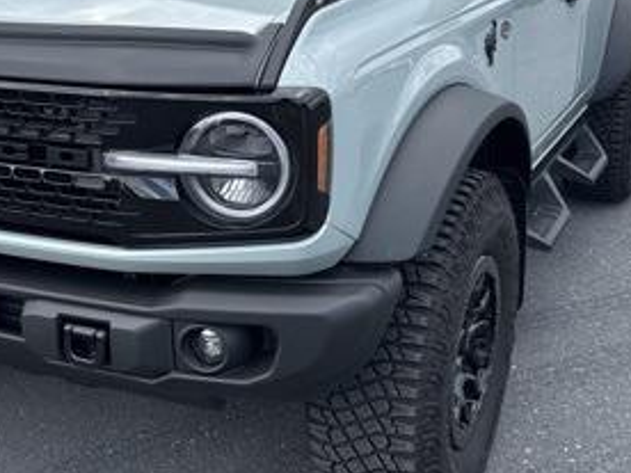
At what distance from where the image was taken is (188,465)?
3001mm

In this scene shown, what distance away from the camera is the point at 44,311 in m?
2.15

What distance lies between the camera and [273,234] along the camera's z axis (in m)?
2.09

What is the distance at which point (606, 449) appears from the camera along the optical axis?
3136mm

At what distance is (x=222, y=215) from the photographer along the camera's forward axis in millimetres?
2093

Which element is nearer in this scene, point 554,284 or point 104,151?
point 104,151

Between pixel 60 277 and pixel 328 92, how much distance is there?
0.70 m

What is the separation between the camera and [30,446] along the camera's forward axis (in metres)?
3.07

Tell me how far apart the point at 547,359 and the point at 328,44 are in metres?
1.91

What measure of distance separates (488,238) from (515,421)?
2.82 ft

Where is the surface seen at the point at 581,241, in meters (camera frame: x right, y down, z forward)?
(1.16, 0.02, 4.87)

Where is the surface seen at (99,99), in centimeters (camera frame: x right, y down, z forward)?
(-42, -27, 205)

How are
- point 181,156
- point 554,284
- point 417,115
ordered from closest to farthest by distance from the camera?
point 181,156
point 417,115
point 554,284

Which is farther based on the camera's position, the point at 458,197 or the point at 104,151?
the point at 458,197

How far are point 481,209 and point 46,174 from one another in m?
1.05

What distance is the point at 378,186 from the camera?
7.42 feet

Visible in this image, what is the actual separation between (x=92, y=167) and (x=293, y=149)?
0.42 meters

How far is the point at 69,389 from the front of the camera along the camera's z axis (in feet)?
11.1

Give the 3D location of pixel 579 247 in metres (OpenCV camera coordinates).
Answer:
(1.13, 0.04, 4.78)

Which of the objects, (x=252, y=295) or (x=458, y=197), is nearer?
(x=252, y=295)

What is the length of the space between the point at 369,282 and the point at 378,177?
23 centimetres

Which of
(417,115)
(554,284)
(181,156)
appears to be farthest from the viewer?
(554,284)

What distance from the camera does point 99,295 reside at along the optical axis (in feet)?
7.07
